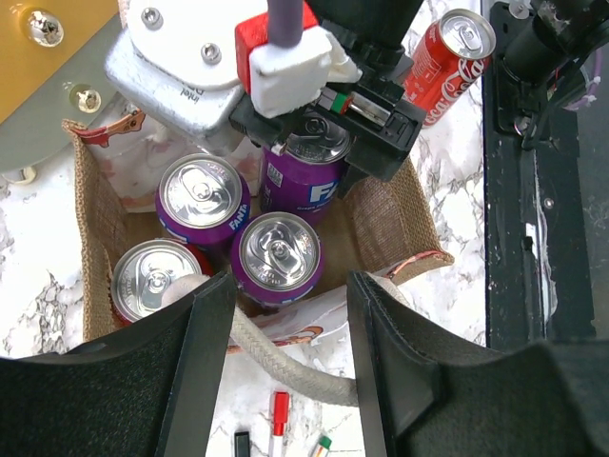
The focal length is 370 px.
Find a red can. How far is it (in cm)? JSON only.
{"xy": [451, 57], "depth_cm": 32.2}
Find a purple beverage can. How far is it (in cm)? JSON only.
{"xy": [276, 252], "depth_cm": 24.7}
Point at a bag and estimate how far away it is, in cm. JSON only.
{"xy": [379, 230], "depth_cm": 28.0}
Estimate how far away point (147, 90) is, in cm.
10.3
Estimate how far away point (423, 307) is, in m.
0.375
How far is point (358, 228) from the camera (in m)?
0.326
